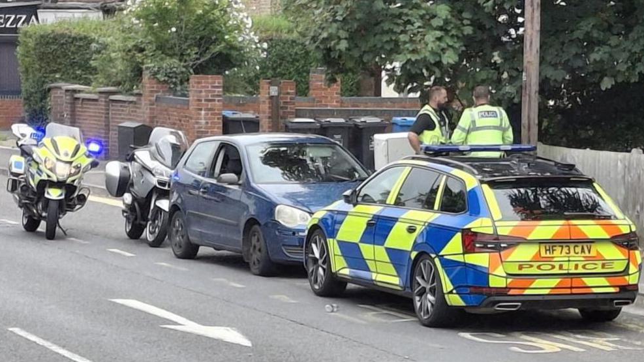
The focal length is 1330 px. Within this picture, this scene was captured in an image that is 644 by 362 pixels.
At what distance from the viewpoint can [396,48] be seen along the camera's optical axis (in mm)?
17278

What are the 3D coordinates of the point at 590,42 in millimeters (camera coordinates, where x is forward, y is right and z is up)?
(16858, 3402, 1750)

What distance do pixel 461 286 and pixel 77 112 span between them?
2340 cm

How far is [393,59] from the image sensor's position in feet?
56.7

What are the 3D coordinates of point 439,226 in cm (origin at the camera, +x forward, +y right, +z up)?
(1057, 93, -36)

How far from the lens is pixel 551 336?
10.5 meters

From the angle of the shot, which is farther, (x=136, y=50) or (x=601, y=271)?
(x=136, y=50)

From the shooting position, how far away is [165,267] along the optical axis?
1504 cm

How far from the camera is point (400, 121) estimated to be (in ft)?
79.2

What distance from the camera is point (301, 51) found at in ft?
108

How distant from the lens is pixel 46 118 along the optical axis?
35325 mm

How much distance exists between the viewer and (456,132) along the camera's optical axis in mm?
14774

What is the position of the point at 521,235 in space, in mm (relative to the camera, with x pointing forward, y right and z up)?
(10210, 1525, -415)

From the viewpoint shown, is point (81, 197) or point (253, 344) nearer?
point (253, 344)

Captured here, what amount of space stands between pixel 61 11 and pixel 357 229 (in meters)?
31.8

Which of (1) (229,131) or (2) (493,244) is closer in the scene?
(2) (493,244)

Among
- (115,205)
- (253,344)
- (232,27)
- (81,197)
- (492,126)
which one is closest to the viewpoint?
(253,344)

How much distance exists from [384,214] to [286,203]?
242 cm

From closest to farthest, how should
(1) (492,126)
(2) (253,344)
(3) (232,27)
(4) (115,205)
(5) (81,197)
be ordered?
(2) (253,344) → (1) (492,126) → (5) (81,197) → (4) (115,205) → (3) (232,27)

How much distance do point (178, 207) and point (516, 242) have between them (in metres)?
6.65

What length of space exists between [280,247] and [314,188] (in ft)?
3.21

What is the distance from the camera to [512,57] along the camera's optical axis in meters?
17.4

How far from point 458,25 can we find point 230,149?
12.4ft
